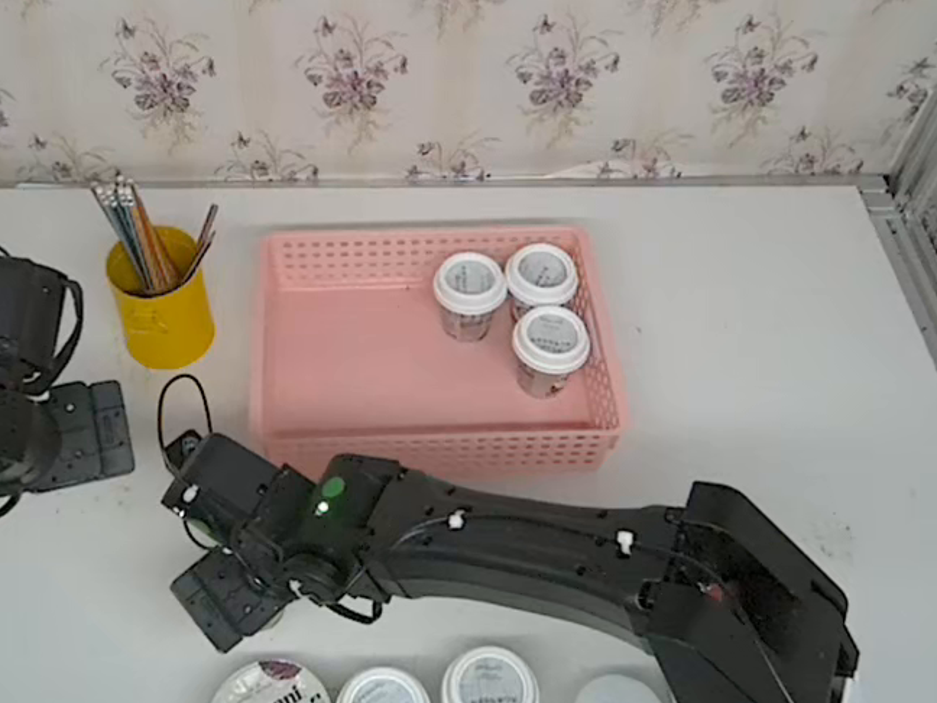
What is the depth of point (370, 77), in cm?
116.8
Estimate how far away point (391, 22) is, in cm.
111.7
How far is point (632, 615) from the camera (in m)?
0.513
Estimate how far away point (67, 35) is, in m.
1.112
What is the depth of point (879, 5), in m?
1.104
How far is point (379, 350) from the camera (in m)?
1.089
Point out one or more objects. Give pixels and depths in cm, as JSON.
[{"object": "pink plastic basket", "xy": [352, 353], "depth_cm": 109.4}, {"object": "yellow metal pencil cup", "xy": [168, 327], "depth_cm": 101.3}]
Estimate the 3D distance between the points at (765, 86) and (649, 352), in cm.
34.6
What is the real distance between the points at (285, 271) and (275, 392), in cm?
13.4
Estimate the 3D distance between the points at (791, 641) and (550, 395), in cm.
51.4
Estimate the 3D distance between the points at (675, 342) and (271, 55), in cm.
52.4
